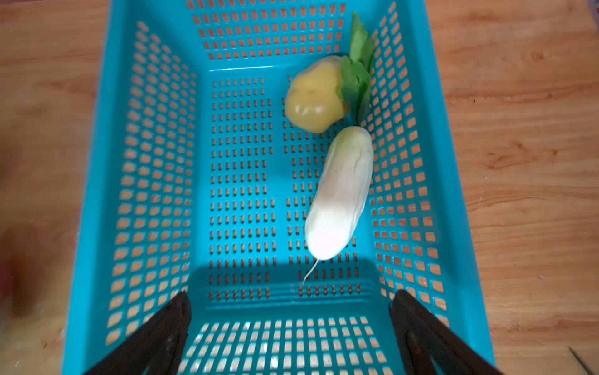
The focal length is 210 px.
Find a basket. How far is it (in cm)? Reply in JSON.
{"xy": [204, 169], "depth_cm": 25.7}
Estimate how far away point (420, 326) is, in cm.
7.5
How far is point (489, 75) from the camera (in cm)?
27.2
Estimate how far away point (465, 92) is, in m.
0.269
